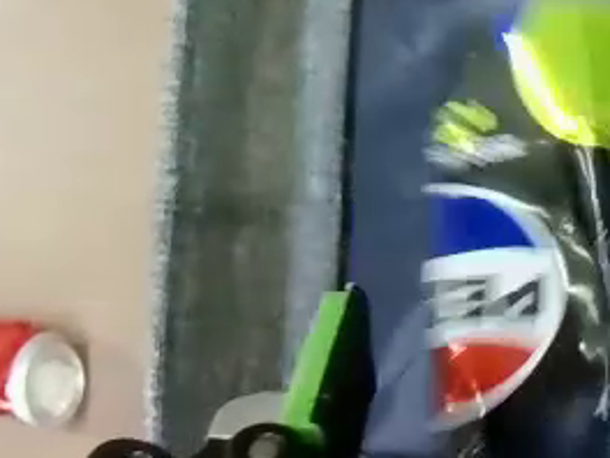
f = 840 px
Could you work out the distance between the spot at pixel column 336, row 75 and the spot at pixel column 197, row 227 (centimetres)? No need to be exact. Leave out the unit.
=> 10
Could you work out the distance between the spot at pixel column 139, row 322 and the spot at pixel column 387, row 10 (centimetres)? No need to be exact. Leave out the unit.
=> 20
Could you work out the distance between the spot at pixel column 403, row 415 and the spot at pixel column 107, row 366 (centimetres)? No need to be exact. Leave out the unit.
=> 17
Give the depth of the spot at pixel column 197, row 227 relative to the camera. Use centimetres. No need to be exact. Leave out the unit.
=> 30
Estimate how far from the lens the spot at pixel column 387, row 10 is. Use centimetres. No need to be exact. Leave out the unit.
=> 36
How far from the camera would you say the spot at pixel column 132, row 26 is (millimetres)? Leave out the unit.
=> 446
